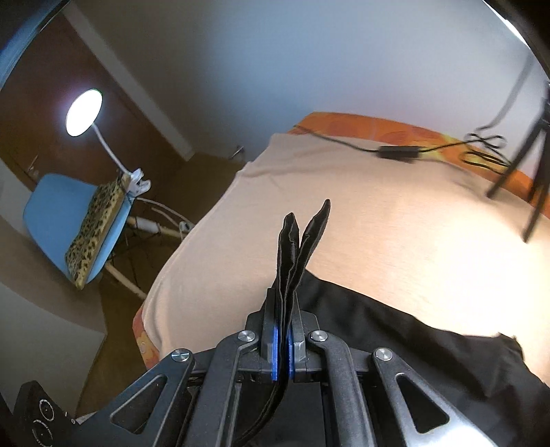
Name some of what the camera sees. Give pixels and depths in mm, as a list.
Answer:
- beige blanket (395, 220): 231 mm

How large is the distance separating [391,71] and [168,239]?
3.361ft

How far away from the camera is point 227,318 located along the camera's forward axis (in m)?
0.26

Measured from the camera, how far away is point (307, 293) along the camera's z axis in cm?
22.3

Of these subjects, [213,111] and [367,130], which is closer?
[367,130]

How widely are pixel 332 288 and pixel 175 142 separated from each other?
4.962ft

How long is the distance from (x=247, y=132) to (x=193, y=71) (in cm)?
34.3

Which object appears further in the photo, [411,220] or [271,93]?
[271,93]

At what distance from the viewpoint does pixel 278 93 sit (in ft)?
1.55

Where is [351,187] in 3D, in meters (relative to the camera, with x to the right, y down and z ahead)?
(0.106, -0.069, 0.284)

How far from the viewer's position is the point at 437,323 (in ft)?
0.51

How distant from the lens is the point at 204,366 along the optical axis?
0.208 ft

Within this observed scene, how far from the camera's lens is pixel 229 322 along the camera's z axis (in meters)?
0.25

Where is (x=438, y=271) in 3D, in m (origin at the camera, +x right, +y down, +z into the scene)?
(0.175, 0.038, 0.178)

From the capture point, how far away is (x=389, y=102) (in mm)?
306

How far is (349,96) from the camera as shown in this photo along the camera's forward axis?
358mm

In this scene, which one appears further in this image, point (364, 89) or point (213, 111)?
point (213, 111)

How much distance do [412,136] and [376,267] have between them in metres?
0.26
